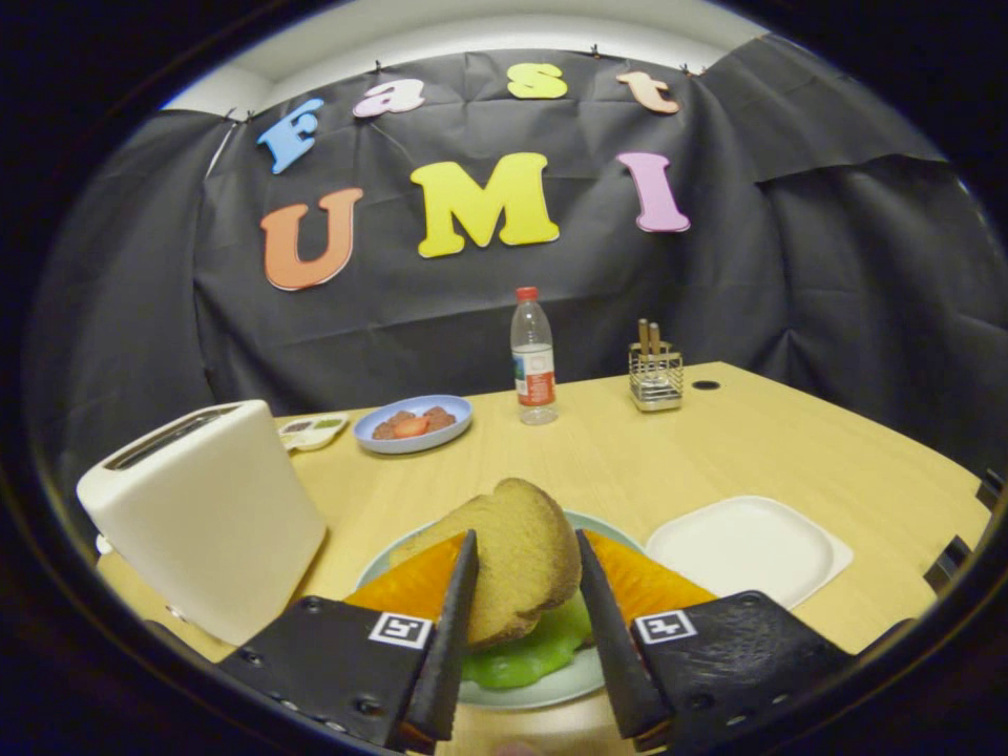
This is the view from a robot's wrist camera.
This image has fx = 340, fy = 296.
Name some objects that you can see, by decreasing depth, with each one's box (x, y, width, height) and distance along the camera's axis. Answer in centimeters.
yellow letter: [410, 152, 150, 106]; 75.0 cm
orange letter: [260, 188, 103, 103]; 69.9 cm
blue plate: [353, 395, 119, 60]; 59.2 cm
metal utensil holder: [629, 341, 53, 71]; 53.5 cm
plastic bottle: [510, 287, 46, 138]; 50.5 cm
white square plate: [646, 496, 208, 113]; 20.6 cm

